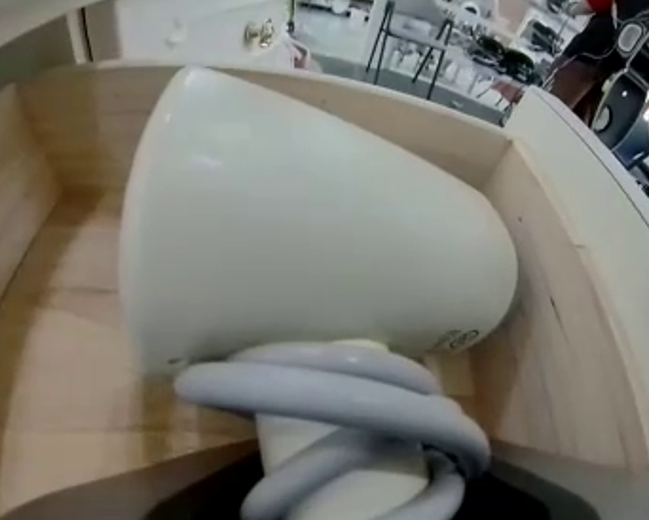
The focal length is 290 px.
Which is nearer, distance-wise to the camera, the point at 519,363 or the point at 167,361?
the point at 167,361

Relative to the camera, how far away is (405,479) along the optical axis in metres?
0.053

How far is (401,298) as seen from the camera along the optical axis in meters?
0.075

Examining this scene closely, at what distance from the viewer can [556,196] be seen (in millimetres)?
93

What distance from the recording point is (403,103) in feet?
0.376

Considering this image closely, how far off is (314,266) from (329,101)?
8.5 centimetres

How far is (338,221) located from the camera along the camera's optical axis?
68mm

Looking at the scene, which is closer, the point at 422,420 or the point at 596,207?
the point at 422,420

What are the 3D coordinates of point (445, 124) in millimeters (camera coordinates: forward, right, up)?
(118, 52, 63)

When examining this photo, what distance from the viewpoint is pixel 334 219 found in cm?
6.8

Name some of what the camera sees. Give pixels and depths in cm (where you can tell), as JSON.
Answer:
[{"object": "drawer walls", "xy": [583, 285], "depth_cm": 7.2}, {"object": "grey cord", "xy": [331, 390]}]

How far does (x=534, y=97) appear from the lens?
11.4 cm

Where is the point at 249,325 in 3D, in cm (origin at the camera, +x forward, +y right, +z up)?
(6.4, -1.7, -1.5)

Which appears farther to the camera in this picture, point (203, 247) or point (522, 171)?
point (522, 171)

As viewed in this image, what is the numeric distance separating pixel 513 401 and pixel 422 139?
120mm

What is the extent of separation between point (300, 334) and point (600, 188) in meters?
0.114

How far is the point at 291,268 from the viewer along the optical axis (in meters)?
0.063

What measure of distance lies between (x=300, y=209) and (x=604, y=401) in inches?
3.97
